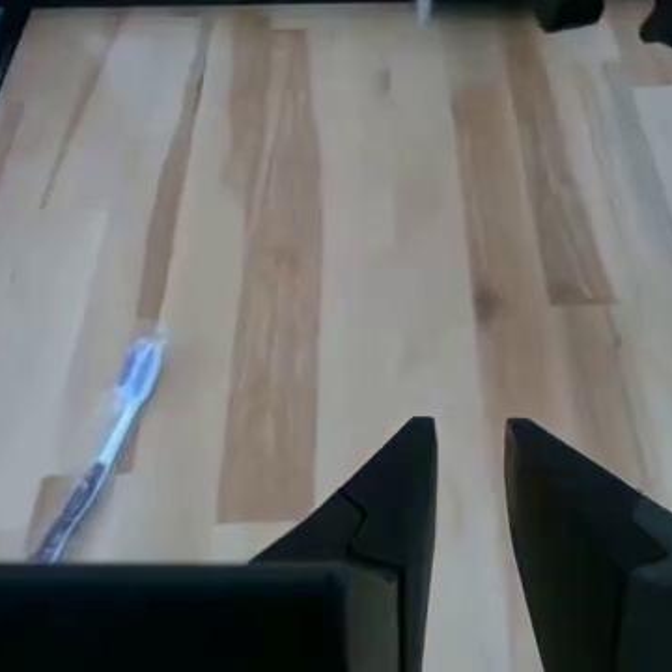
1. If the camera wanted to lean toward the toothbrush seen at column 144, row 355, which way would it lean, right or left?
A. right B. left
B
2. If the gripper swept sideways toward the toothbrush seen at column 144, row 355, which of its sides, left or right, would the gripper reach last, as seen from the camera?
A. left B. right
A
